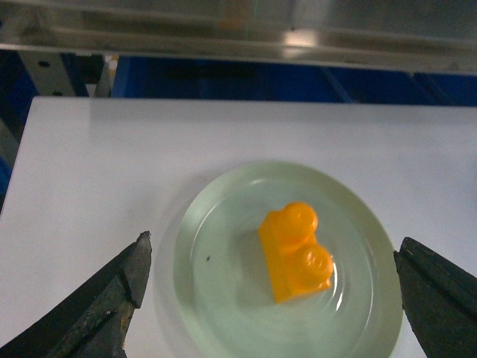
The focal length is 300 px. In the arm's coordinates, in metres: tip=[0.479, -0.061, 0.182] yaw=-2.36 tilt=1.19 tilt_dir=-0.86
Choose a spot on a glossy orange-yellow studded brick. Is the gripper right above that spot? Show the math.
Glossy orange-yellow studded brick: pixel (297, 250)
Where the gripper would land: (230, 335)
Error right in the picture ~ 0.040 m
Error up in the picture ~ 0.046 m
Picture right, in the arm's axes = (cos(yaw), sin(yaw)) = (cos(-2.36), sin(-2.36)) = (-0.710, -0.704)
Picture up, in the arm's axes = (-sin(yaw), cos(yaw)) = (0.704, -0.710)
Move = error right * picture right + error up * picture up = 0.040 * (-0.710, -0.704) + 0.046 * (0.704, -0.710) = (0.004, -0.061) m
New position = tip + move = (0.479, -0.061) + (0.004, -0.061) = (0.483, -0.122) m
Distance to move = sqrt(0.004**2 + (-0.061)**2) = 0.061 m
Lined up (within 0.02 m)? 0.061 >= 0.02, so no
